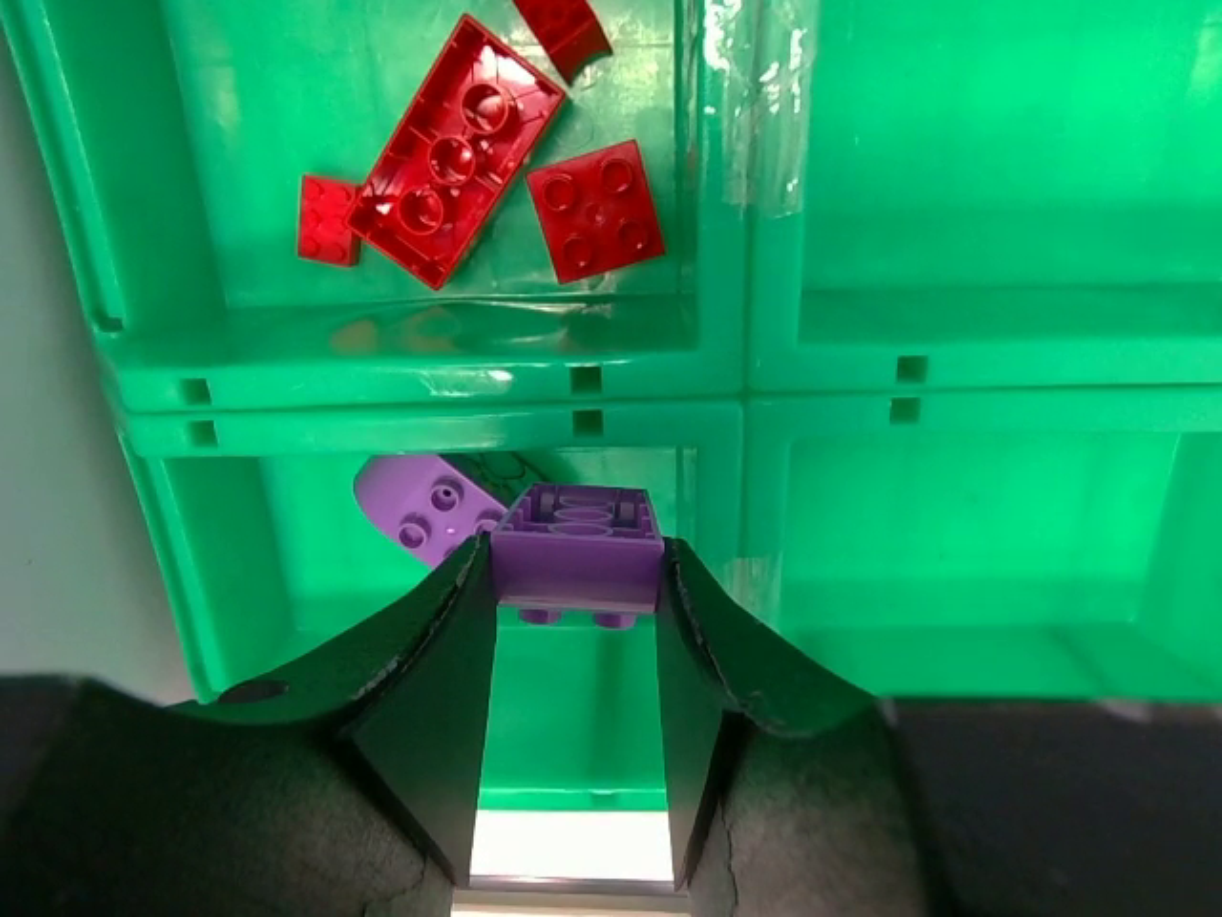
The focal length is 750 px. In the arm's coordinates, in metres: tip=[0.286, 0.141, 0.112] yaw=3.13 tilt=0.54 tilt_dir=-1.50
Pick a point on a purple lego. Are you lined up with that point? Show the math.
Purple lego: pixel (569, 545)
Spot straight below the gripper: (578, 551)
Gap right in the image ≈ 0.000 m
Gap up in the image ≈ 0.008 m
Image right, in the arm's axes = (cos(yaw), sin(yaw)) = (cos(3.13), sin(3.13)) = (-1.000, 0.012)
Image up, in the arm's axes = (-sin(yaw), cos(yaw)) = (-0.012, -1.000)
Move = gap right · image right + gap up · image up = 0.000 · (-1.000, 0.012) + 0.008 · (-0.012, -1.000) = (0.000, -0.008) m
Target = tip + move = (0.286, 0.141) + (0.000, -0.008) = (0.286, 0.133) m
Distance to move = √(0.000² + (-0.008)²) = 0.008 m
Lined up (within 0.02 m)? 0.008 < 0.02, so yes
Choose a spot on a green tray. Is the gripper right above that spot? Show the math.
Green tray: pixel (184, 113)
Spot straight below the gripper: (578, 551)
Gap right in the image ≈ -0.124 m
Gap up in the image ≈ 0.090 m
Image right, in the arm's axes = (cos(yaw), sin(yaw)) = (cos(3.13), sin(3.13)) = (-1.000, 0.012)
Image up, in the arm's axes = (-sin(yaw), cos(yaw)) = (-0.012, -1.000)
Move = gap right · image right + gap up · image up = -0.124 · (-1.000, 0.012) + 0.090 · (-0.012, -1.000) = (0.123, -0.091) m
Target = tip + move = (0.286, 0.141) + (0.123, -0.091) = (0.409, 0.050) m
Distance to move = √(0.123² + (-0.091)²) = 0.153 m
Lined up (within 0.02 m)? 0.153 ≥ 0.02, so no
